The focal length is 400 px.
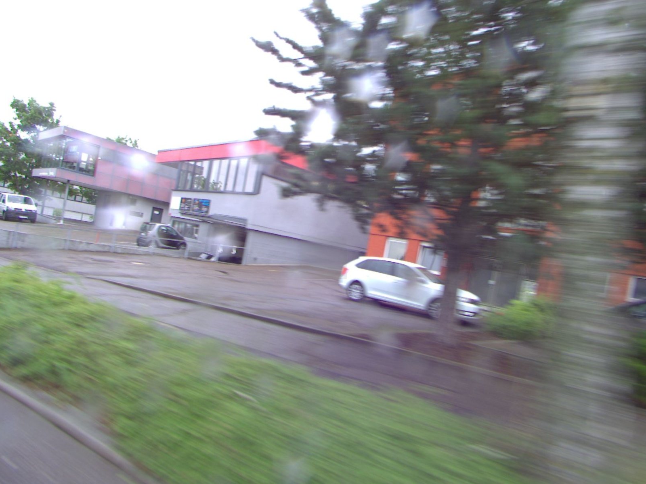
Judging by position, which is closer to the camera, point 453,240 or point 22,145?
point 453,240

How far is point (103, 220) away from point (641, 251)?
126 ft

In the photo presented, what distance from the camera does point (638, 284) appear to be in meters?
14.4

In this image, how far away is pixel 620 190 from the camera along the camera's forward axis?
2.38 meters

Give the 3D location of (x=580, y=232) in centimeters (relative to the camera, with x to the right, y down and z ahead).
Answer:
(148, -5, 234)

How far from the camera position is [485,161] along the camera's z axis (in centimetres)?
439

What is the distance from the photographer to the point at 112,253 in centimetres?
1578

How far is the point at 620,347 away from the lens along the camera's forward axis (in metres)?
2.24

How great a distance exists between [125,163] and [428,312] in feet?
93.9

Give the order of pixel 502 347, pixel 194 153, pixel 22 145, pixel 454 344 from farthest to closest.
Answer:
1. pixel 22 145
2. pixel 194 153
3. pixel 502 347
4. pixel 454 344

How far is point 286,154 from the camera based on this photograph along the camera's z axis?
618 cm

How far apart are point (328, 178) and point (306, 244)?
17.6 meters

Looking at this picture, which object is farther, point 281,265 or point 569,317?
point 281,265

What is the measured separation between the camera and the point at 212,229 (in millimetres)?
23095

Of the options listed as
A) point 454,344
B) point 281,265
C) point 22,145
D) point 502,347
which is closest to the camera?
point 454,344

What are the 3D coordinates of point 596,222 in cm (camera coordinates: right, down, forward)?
(155, -11, 232)

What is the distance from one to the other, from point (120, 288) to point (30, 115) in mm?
38108

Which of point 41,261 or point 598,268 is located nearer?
point 598,268

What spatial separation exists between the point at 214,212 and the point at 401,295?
14.5m

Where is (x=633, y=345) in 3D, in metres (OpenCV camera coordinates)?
(3.77, 1.22, 4.94)

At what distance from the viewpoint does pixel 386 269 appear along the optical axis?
1196 cm

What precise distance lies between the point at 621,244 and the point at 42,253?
16.0m

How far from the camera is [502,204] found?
5.01m
